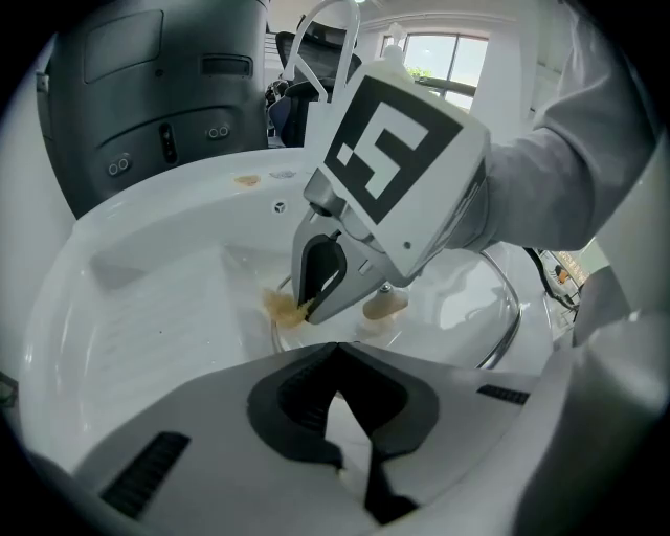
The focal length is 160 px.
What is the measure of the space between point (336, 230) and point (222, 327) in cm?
12.4

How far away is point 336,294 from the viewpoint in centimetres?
14.0

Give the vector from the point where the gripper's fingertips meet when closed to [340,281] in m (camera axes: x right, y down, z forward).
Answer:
(-0.004, -0.041, 0.028)

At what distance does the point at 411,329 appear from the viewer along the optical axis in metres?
0.225

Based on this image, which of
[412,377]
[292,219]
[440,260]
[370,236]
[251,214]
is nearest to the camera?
[412,377]

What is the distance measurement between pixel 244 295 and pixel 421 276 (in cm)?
32.4

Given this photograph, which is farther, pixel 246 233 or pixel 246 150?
pixel 246 150

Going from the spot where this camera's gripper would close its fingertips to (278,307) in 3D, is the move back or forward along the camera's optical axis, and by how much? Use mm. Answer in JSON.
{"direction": "forward", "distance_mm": 51}

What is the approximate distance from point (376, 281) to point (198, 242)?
0.721 feet

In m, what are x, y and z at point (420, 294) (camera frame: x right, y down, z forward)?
(0.164, 0.054, 0.283)

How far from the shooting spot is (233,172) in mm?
206

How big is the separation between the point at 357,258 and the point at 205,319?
0.452ft

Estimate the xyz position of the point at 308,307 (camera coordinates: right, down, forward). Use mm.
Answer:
(-29, 42, 158)

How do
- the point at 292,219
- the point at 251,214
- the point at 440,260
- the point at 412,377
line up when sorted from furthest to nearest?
the point at 440,260
the point at 292,219
the point at 251,214
the point at 412,377

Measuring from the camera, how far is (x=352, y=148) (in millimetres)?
78

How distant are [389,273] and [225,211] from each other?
0.680 ft

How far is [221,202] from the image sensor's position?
166 mm

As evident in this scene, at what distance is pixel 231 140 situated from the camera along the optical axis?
0.928ft

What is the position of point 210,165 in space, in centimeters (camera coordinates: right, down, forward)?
(-19.8, -16.0, 18.5)

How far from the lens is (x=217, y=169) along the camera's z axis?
19.1 cm

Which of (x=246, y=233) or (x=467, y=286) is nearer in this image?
(x=246, y=233)

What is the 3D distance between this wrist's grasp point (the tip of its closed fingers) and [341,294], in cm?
4.0

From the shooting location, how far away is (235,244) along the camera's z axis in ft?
0.669

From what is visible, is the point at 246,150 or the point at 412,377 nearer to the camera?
the point at 412,377

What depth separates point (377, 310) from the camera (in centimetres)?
21.6

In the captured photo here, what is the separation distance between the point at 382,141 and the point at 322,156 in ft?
0.158

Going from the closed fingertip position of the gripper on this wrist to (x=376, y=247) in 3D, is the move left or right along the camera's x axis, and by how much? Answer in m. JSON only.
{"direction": "right", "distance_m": 0.022}
